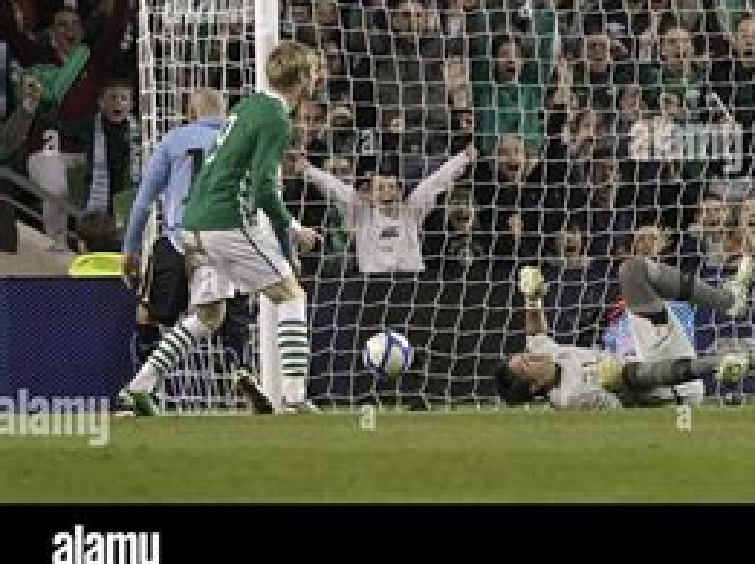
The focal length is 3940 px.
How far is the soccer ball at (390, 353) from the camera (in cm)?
2225.0
